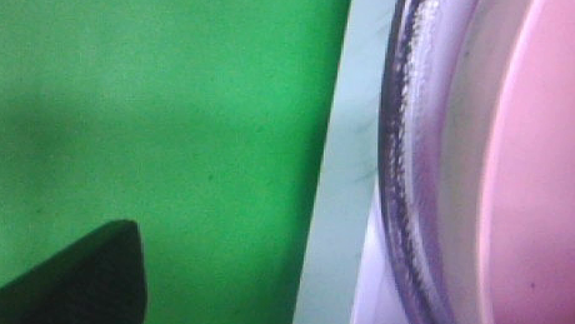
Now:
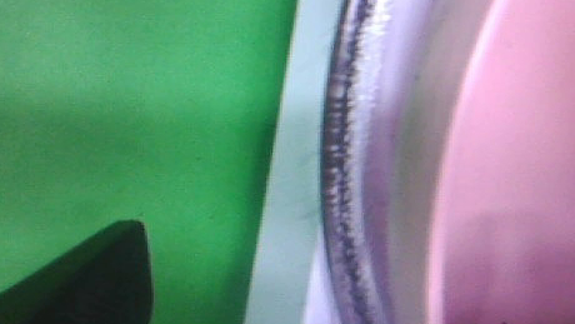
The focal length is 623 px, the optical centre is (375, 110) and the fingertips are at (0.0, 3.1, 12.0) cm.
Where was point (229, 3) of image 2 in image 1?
out of view
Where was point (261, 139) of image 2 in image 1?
[316, 131]
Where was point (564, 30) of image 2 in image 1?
out of view
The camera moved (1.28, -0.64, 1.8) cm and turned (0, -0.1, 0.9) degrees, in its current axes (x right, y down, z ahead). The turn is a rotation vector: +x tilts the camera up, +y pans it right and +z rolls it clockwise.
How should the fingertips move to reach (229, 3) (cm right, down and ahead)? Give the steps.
Match in image 1: out of view, so can't triangulate
Depth by eye ≈ 16.3 cm
Right of the camera = (x - centre x) × depth / focal length = (229 - 375) × 16.3 / 623 = -3.8 cm
Down from the camera = (y - centre y) × depth / focal length = (3 - 110) × 16.3 / 623 = -2.8 cm
Offset = (right, down, depth) - fingertips = (-3.8, -2.8, 16.3) - (0.0, 3.1, 12.0) = (-3.8, -5.9, 4.3) cm
Would the fingertips close on that exact spot? no
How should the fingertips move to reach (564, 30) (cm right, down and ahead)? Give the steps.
Match in image 1: out of view, so can't triangulate
Depth by eye ≈ 16.3 cm
Right of the camera = (x - centre x) × depth / focal length = (564 - 375) × 16.3 / 623 = 4.9 cm
Down from the camera = (y - centre y) × depth / focal length = (30 - 110) × 16.3 / 623 = -2.1 cm
Offset = (right, down, depth) - fingertips = (4.9, -2.1, 16.3) - (0.0, 3.1, 12.0) = (4.9, -5.2, 4.3) cm
Would the fingertips close on that exact spot? no
